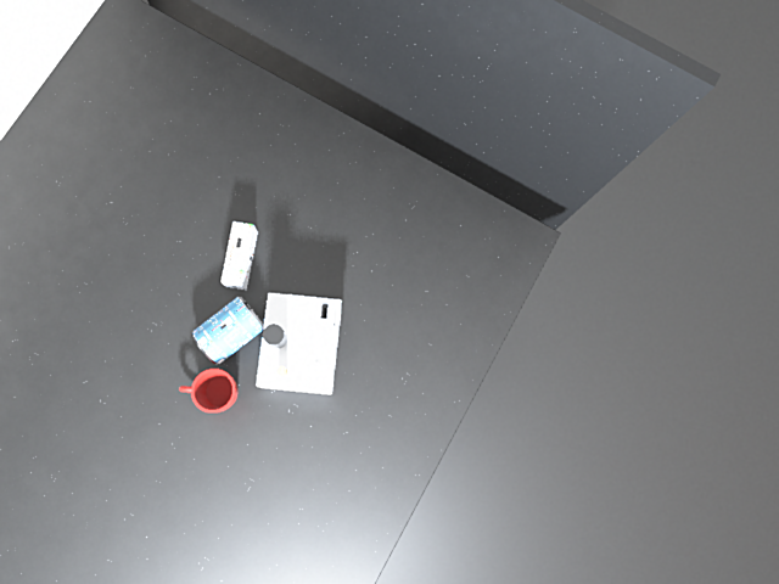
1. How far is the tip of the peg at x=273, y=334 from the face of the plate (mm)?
61 mm
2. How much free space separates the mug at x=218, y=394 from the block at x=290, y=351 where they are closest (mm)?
37 mm
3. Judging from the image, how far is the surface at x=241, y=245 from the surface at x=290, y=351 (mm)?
218 mm
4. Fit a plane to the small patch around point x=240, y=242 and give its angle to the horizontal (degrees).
0 deg
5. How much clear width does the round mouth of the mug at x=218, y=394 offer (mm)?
66 mm
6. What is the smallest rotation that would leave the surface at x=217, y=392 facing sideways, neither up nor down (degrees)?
90 deg
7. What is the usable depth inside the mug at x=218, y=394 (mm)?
66 mm
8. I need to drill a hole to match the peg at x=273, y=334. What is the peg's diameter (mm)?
36 mm
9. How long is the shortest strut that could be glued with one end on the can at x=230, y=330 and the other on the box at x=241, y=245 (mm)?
21 mm
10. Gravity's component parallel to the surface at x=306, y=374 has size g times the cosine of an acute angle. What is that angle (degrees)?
90 deg
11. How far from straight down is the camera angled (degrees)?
11 deg
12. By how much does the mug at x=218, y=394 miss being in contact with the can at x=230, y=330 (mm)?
12 mm
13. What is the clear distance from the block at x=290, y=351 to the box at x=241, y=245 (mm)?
54 mm
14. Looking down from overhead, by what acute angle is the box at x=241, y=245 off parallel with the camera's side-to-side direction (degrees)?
82 deg
